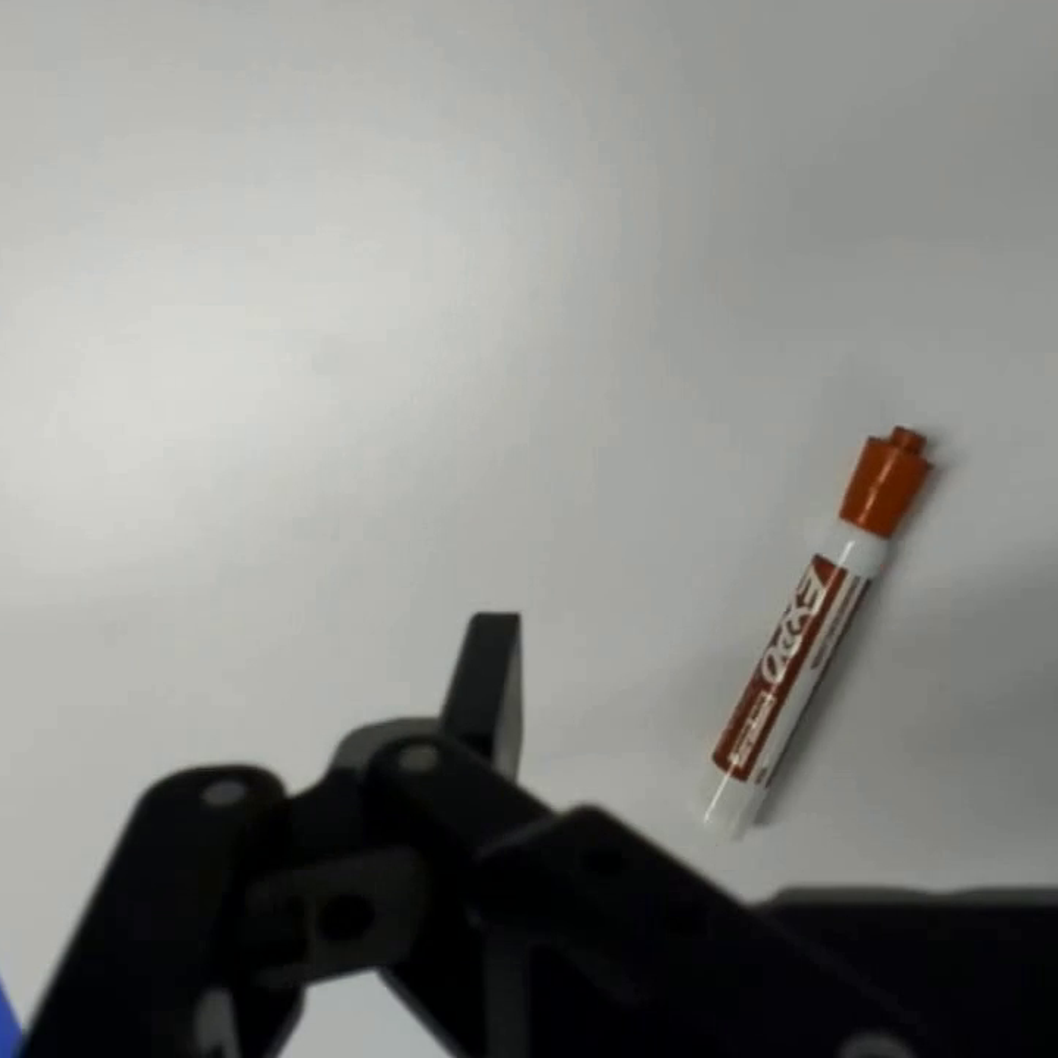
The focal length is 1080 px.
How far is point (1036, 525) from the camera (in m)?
0.28
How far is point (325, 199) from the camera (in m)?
0.30
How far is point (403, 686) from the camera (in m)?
0.31
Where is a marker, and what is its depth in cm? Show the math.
Position in the image: (888, 475)
Edge pixels: (711, 829), (910, 431)
Size in the image = sqrt((910 - 711)**2 + (829 - 431)**2) = 445 px
Real size ~ 12.1 cm
Depth = focal length * real size / size in the image = 1080 * 12.1 / 445 = 29.4 cm
